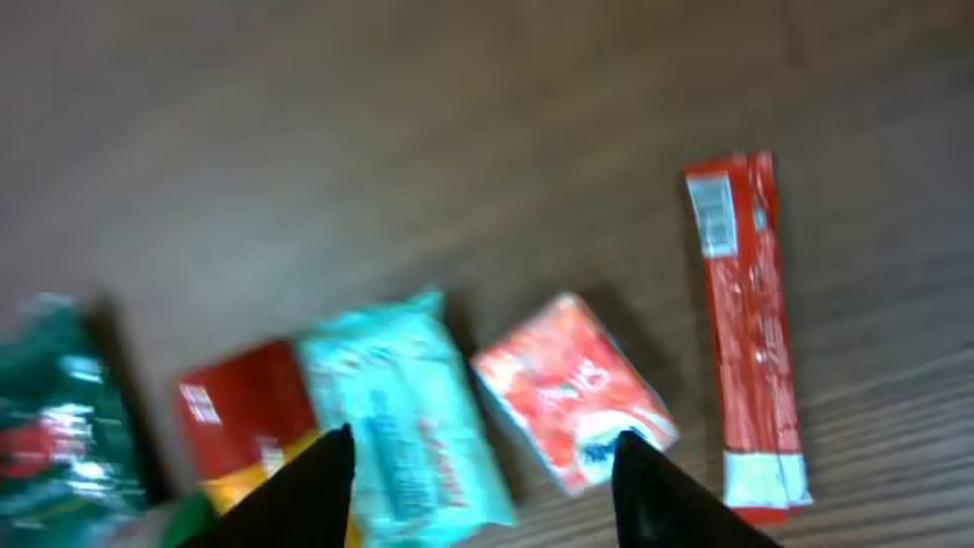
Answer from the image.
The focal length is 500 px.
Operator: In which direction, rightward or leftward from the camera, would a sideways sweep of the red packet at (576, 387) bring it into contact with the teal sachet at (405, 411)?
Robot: leftward
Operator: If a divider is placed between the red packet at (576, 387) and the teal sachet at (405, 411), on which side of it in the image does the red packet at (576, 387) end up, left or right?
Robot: right
